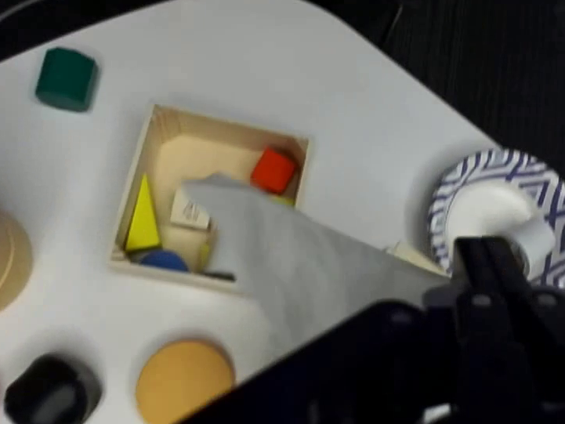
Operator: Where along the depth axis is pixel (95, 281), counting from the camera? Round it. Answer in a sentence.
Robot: The depth is 0.49 meters.
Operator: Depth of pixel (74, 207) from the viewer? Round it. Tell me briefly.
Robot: Looks like 0.51 meters.
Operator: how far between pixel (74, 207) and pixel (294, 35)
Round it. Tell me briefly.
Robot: Around 0.25 meters.
